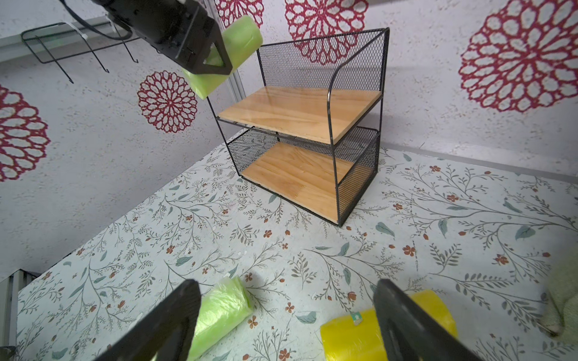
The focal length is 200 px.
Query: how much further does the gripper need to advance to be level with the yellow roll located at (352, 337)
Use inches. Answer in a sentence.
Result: Measured along the approach axis, the fingertips are short of the yellow roll located at (352, 337) by 2.3 inches.
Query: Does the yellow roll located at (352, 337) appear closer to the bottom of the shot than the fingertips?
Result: Yes.
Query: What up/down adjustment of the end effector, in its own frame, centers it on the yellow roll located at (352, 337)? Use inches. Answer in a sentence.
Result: The TCP, moving up or down in the end effector's frame to center on the yellow roll located at (352, 337), needs to go 5.9 inches down.
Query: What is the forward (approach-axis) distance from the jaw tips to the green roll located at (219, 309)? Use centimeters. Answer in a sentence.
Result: The remaining forward travel before the fingers are even with the green roll located at (219, 309) is 10.3 centimeters.
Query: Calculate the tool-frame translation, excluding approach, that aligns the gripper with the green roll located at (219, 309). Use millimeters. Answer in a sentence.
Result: In the gripper frame, pointing the fingers straight at the green roll located at (219, 309) calls for a shift of 91 millimeters to the left and 178 millimeters down.
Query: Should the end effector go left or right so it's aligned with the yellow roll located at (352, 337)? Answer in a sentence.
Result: Measured against the claw, the yellow roll located at (352, 337) lies right.
